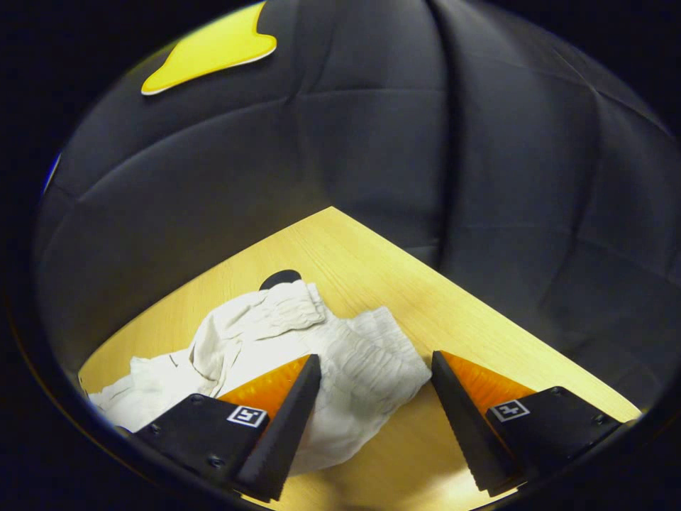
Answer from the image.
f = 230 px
1. Q: distance between the spot at pixel [189, 197] and the spot at pixel [249, 402]? Give it in centimeters. Leave out the unit.
28.8
2. Which lies at a shorter distance from the camera: the spot at pixel [189, 197] or the spot at pixel [249, 402]?
spot at pixel [249, 402]
3. Tell me: the spot at pixel [401, 253] or the spot at pixel [267, 206], which is nearer the camera?
spot at pixel [401, 253]
4. If I'm looking through this camera, how far away is the spot at pixel [559, 258]? Give it in centimeters. Leave out the unit.
30.1
5. Depth estimate for the spot at pixel [384, 106], please. Give it in centimeters. Leave out the unit.
27.1
